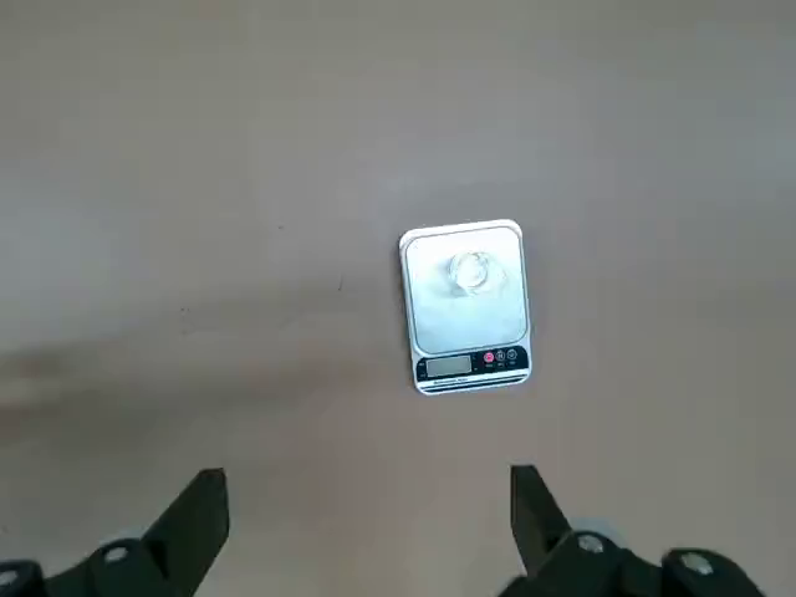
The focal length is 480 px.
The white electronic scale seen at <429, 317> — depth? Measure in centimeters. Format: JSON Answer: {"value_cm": 57.0}
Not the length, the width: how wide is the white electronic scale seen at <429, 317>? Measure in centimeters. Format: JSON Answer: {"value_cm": 14.7}
